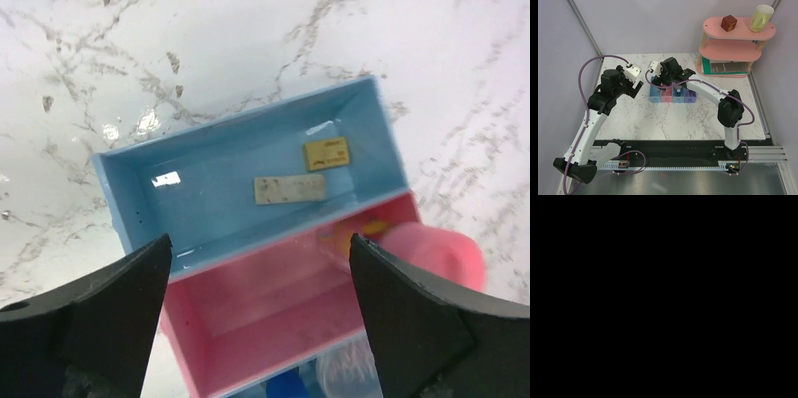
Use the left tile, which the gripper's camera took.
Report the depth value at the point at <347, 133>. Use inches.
9.7in.
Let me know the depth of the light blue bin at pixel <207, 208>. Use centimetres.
24.7cm.
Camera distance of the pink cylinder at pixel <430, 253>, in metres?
0.142m.
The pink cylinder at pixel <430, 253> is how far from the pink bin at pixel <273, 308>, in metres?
0.151m.
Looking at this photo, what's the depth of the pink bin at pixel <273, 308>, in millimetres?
262mm.
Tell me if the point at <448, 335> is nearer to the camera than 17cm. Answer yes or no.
Yes.
